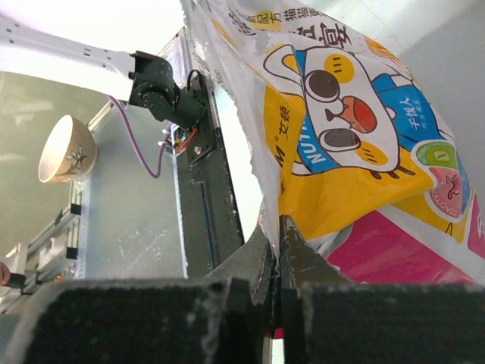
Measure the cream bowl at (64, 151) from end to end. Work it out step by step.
True span: about 16.5 cm
Edge pixels: (58, 182), (82, 122)
Span in pixels = sqrt((82 - 58)^2 + (182 - 122)^2) = 65 px
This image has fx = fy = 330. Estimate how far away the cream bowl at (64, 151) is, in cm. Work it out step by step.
Distance = focal length * true span / span in pixels = 330 * 16.5 / 65 = 83.8 cm
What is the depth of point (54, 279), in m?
0.815
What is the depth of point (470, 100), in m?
0.342
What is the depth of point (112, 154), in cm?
83.5
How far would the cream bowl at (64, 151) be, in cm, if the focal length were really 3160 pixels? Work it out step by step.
Distance = focal length * true span / span in pixels = 3160 * 16.5 / 65 = 802.2 cm
